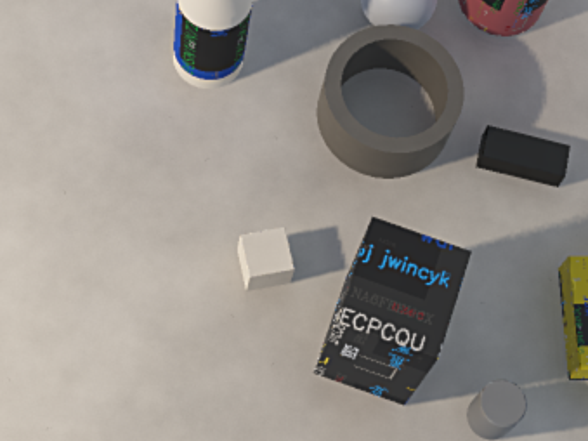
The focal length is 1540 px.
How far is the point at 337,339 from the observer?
0.963 m

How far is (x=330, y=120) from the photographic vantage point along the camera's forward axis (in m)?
1.074

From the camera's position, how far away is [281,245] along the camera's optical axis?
104.4 centimetres

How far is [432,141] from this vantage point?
41.88 inches

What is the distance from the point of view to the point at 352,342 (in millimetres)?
959

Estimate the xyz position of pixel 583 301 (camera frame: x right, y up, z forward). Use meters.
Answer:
(0.199, -0.055, 1.054)

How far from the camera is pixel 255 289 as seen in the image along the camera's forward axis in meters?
1.063

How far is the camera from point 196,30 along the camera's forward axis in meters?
1.033

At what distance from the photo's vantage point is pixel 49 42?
1113 mm

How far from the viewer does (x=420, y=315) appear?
93.9 cm
